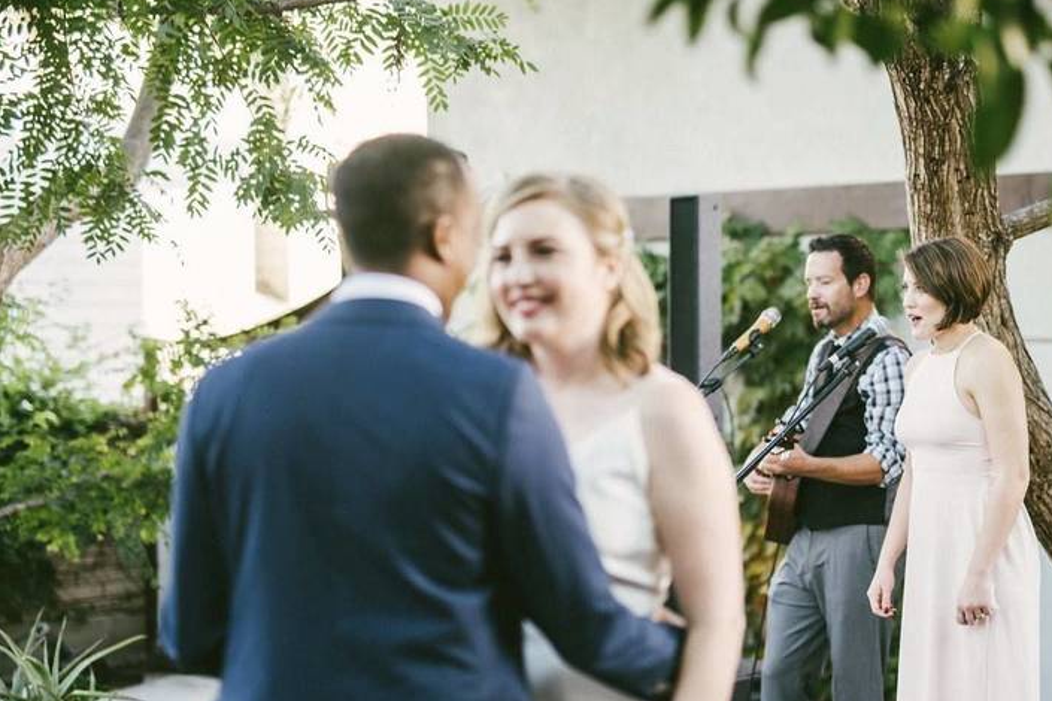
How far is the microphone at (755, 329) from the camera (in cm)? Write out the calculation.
Opposite edges: (777, 308), (735, 353)
Actual size parallel to the image plane ≈ 15.9 cm
Size in pixels = √((777 - 735)² + (353 - 308)²) = 62 px
Focal length ≈ 1580 px
Depth = focal length · actual size / size in pixels = 1580 · 15.9 / 62 = 405.2 cm
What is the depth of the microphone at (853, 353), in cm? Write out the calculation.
Opposite edges: (823, 368), (876, 330)
Actual size parallel to the image plane ≈ 19.1 cm
Size in pixels = √((876 - 823)² + (368 - 330)²) = 65 px
Depth = focal length · actual size / size in pixels = 1580 · 19.1 / 65 = 464.3 cm
